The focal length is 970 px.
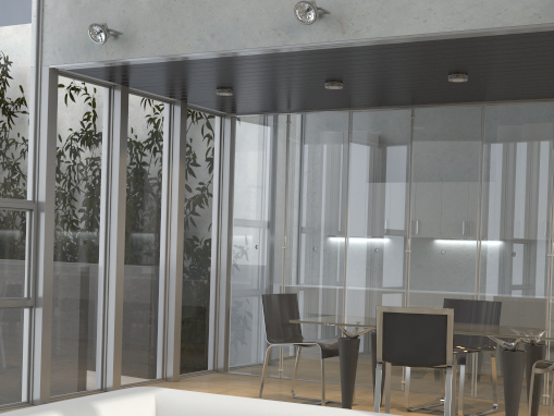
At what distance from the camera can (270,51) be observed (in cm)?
684

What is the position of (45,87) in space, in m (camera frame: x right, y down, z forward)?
(-1.84, -0.95, 7.75)

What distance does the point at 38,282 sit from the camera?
7.69 m

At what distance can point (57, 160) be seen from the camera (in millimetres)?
7985

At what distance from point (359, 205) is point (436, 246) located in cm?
90

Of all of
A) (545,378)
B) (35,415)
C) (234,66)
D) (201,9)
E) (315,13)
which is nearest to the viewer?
(35,415)

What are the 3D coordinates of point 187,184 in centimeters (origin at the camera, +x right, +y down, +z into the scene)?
(-89, -23, 964)

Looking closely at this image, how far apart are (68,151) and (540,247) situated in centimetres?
416

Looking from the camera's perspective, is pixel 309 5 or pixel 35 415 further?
pixel 309 5

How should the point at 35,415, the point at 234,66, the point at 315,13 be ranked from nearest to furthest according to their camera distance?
the point at 35,415 → the point at 315,13 → the point at 234,66

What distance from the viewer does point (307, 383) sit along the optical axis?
9.35m

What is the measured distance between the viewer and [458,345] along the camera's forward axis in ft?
26.8

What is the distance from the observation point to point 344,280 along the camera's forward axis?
9450 mm

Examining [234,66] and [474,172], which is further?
[474,172]

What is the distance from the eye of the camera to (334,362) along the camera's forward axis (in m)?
9.45

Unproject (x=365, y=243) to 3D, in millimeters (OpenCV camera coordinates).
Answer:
(855, 344, 9346)

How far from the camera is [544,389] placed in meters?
8.39

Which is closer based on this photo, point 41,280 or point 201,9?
point 201,9

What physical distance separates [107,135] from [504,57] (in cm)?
356

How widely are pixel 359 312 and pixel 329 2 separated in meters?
3.69

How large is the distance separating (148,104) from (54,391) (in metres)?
2.81

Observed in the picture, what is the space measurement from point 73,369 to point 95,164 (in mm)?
1767

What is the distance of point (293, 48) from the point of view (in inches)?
265
